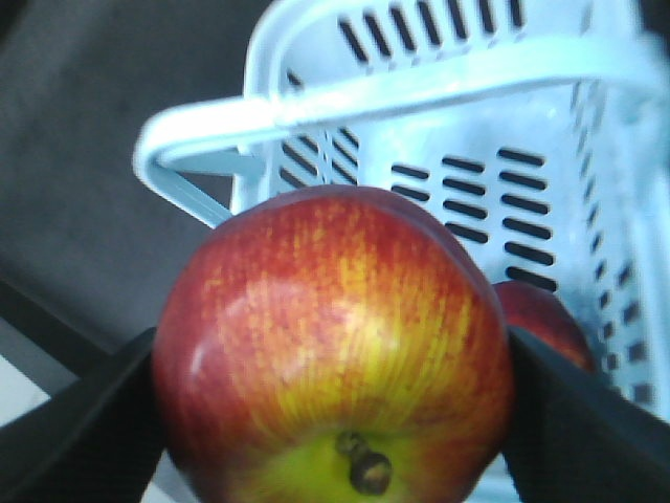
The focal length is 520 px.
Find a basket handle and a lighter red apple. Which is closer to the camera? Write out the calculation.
Basket handle: at (190, 138), depth ≈ 18.1 cm
Lighter red apple: at (331, 316), depth ≈ 8.5 cm
Comparison: 8.5 < 18.1
Closer to the camera: lighter red apple
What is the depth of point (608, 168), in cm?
23.8
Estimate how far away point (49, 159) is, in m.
0.59
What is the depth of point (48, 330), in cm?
45.7
